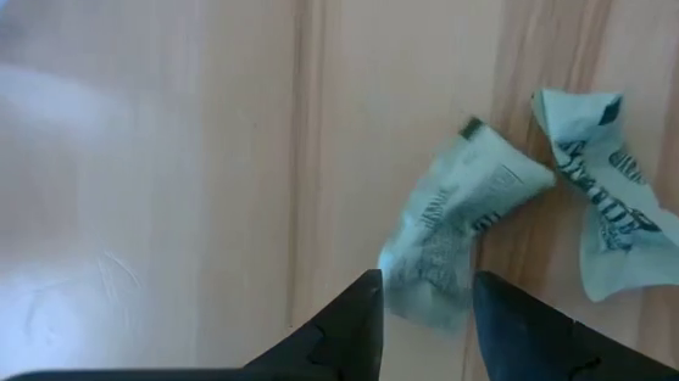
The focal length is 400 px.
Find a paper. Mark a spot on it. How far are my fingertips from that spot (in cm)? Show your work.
Where the fingertips would meet: at (430, 288), depth ≈ 11.0 cm
Paper: at (643, 251), depth ≈ 9.7 cm
Ahead = object depth - fingertip depth = 9.7 - 11.0 = -1.3 cm
Right of the fingertips ≈ 5.1 cm
Down from the fingertips ≈ -1.1 cm
Distance = √(ahead² + right² + down²) = √((-1.3)² + 5.1² + (-1.1)²) = 5.4 cm
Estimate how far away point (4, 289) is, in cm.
13.7
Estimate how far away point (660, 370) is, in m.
0.057
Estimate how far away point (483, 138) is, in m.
0.100
